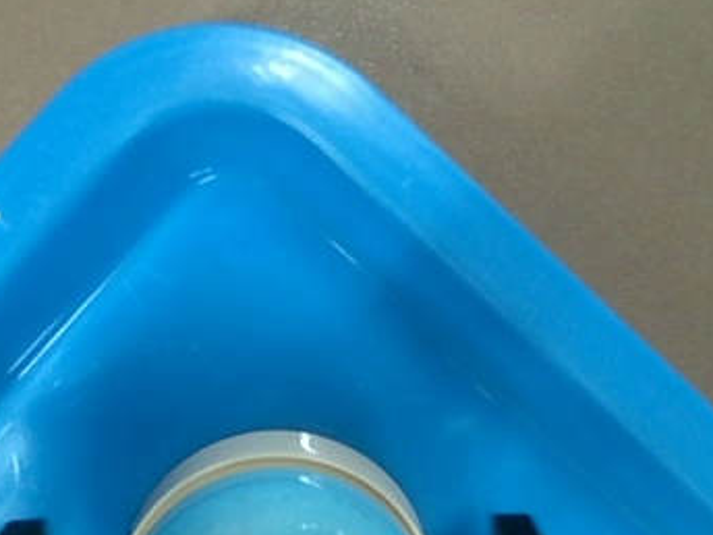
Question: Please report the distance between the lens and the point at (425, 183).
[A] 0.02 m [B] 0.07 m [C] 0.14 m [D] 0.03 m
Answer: C

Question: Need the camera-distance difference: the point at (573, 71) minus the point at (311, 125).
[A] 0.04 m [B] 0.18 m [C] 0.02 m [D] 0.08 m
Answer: A

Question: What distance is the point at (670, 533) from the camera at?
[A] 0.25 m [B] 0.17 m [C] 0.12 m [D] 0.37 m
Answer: B

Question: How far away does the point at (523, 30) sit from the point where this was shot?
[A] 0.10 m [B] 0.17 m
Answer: B

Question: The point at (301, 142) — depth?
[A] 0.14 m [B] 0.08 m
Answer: A

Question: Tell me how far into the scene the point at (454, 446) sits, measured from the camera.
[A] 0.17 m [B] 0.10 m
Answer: A

